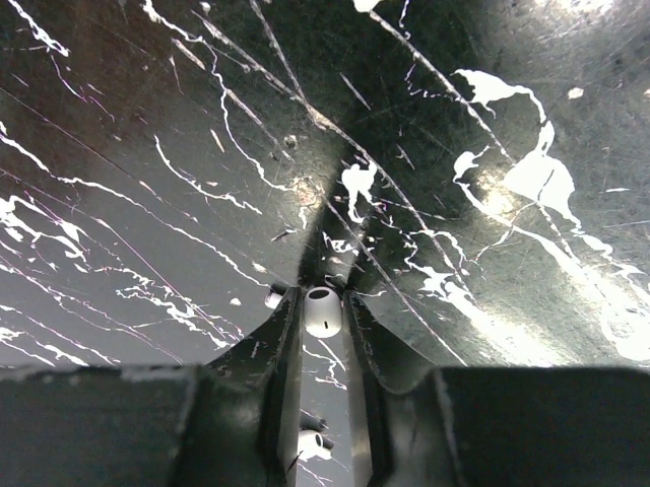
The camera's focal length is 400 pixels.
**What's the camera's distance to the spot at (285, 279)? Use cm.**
approx. 15.2 cm

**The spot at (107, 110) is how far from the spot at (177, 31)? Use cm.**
approx. 3.8 cm

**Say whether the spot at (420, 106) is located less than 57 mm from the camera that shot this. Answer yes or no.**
no

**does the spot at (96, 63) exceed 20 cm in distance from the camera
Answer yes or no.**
no

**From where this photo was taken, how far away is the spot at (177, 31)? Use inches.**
approx. 3.9 in

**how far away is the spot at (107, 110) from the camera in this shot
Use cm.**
approx. 12.0 cm

